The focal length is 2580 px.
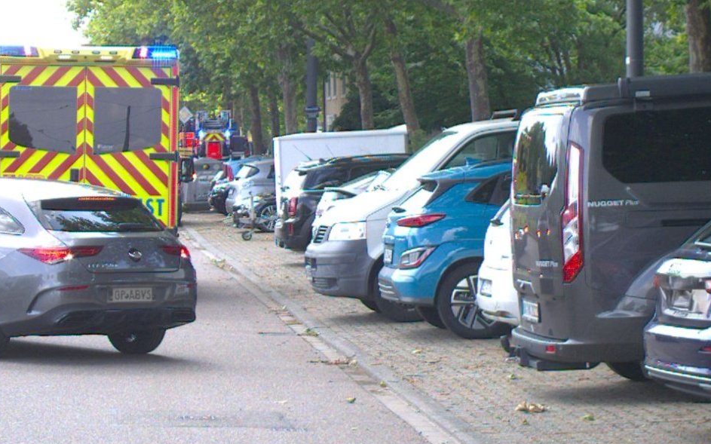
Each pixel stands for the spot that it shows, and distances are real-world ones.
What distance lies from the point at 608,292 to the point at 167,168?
13.9 metres

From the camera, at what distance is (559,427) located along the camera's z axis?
15.5m

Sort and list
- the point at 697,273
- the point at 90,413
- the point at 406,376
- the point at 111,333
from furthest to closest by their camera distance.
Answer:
the point at 111,333
the point at 406,376
the point at 90,413
the point at 697,273

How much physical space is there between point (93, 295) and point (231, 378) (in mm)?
1535

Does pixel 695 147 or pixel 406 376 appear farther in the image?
pixel 406 376

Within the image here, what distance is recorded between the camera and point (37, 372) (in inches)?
759

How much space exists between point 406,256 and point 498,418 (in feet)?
24.3

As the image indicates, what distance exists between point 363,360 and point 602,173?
5.12 m

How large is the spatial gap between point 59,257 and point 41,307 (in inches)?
16.2

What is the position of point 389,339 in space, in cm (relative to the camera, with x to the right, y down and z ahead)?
(30, 105, 2321)

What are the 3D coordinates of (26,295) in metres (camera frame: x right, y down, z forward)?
(-2.58, 0.57, 20.14)

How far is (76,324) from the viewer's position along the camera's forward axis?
65.6ft

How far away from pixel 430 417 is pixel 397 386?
7.38 ft

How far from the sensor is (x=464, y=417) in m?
16.3

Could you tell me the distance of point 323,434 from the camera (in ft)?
49.8

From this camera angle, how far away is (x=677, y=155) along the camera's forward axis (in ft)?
53.0

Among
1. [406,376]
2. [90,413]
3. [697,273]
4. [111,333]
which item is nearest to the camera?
[697,273]

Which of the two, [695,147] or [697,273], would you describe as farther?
[695,147]

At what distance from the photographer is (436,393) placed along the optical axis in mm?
17915

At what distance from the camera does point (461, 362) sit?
20450mm

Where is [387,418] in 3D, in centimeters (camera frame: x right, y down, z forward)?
(20, 123, 1627)

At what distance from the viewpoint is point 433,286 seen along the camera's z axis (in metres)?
22.7

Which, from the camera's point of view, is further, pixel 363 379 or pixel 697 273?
pixel 363 379
